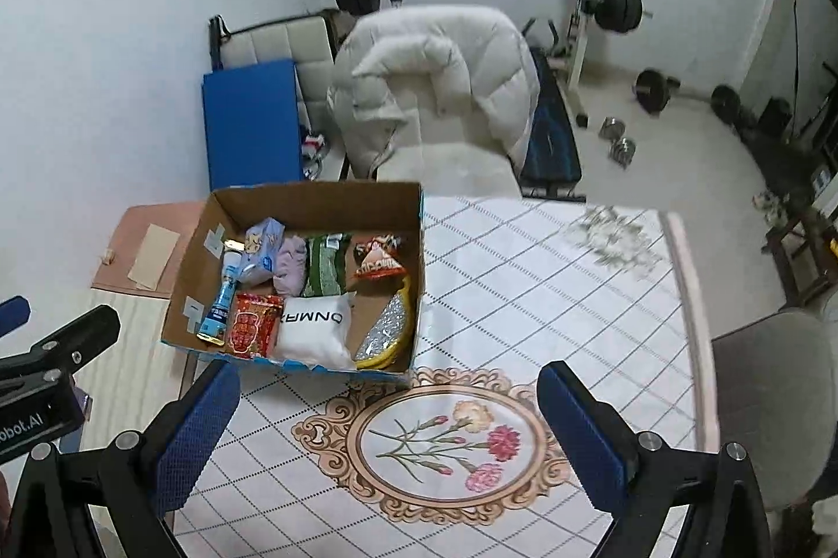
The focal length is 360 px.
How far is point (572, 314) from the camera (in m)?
0.460
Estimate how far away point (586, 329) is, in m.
0.446
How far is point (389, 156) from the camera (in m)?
1.035
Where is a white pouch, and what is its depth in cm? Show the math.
Pixel: (317, 323)
Endpoints: (278, 332), (348, 331)
Size in pixels = sqrt((348 - 278)**2 + (332 - 331)**2) = 70 px
True size ~ 9.0 cm
Depth = focal length * true size / size in pixels = 360 * 9.0 / 70 = 46.3 cm
